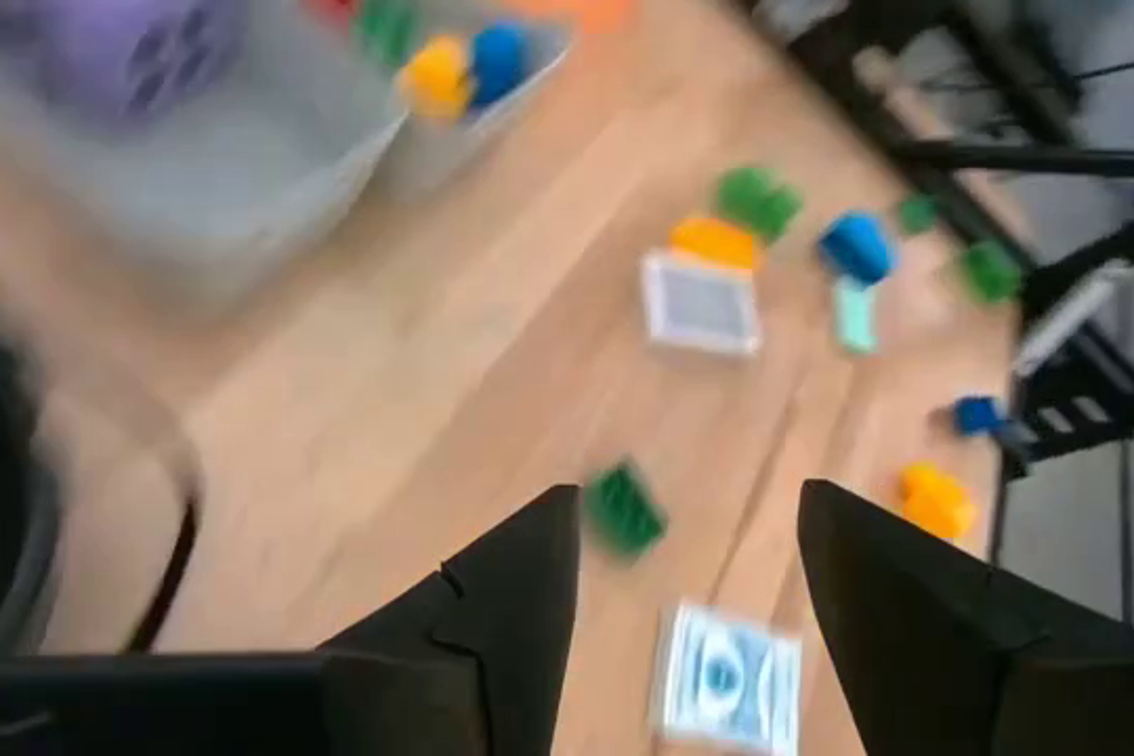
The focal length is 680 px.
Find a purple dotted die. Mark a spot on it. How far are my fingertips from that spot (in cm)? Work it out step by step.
Where the fingertips would meet: pixel (686, 503), depth ~ 11.0 cm
Purple dotted die: pixel (139, 53), depth ~ 29.7 cm
Forward = object depth - fingertip depth = 29.7 - 11.0 = 18.7 cm
Right of the fingertips ~ -22.4 cm
Down from the fingertips ~ -16.6 cm
Straight-line distance = sqrt(forward**2 + right**2 + down**2) = sqrt(18.7**2 + (-22.4)**2 + (-16.6)**2) = 33.6 cm
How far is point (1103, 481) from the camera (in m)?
2.395
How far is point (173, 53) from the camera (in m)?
0.315
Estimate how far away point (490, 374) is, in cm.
38.9
